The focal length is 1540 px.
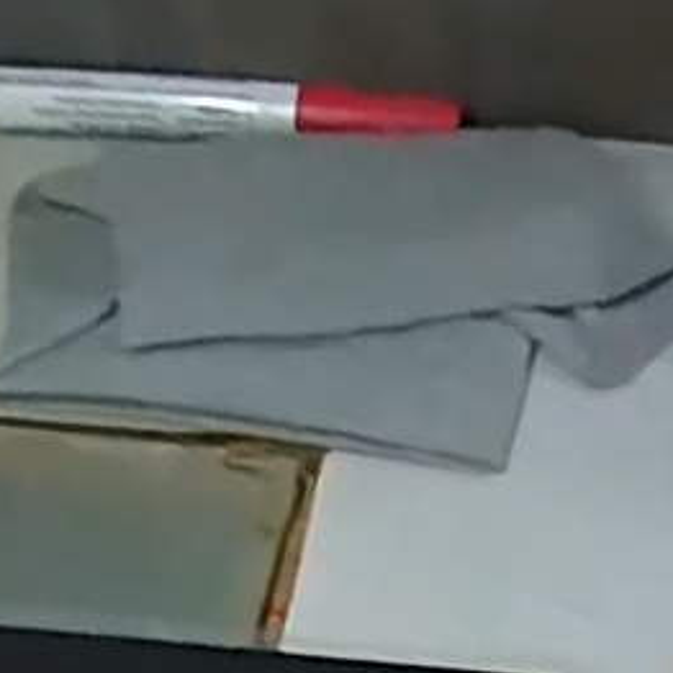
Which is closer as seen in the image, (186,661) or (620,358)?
(186,661)

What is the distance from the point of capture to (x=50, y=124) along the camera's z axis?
41.1 centimetres

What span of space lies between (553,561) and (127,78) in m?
0.183

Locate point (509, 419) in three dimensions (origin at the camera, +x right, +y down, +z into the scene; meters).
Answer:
(0.037, 0.018, 0.330)

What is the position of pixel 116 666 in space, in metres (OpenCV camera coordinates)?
(-0.041, 0.062, 0.288)

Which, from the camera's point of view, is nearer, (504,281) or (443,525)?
(443,525)

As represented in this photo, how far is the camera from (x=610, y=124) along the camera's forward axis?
15.95 inches

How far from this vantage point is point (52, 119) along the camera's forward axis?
41.0cm

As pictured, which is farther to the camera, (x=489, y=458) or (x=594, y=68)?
(x=594, y=68)

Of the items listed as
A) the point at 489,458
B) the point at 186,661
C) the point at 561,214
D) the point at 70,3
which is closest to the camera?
the point at 186,661

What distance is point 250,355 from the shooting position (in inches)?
13.29

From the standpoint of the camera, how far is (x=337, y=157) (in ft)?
1.254

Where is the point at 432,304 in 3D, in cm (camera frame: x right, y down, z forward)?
(2.2, -0.7, 34.9)

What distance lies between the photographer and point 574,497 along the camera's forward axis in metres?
0.315

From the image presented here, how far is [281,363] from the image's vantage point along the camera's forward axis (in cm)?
33.6

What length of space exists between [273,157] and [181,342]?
0.214 feet

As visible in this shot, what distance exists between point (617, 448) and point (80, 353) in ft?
0.392

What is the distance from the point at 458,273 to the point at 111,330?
7.9cm

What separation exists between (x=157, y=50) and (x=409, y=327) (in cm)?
11.4

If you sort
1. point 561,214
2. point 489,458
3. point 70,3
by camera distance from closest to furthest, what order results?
point 489,458 → point 561,214 → point 70,3

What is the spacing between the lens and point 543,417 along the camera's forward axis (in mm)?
332

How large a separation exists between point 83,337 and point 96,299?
1.2 centimetres

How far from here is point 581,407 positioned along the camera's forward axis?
0.334 m
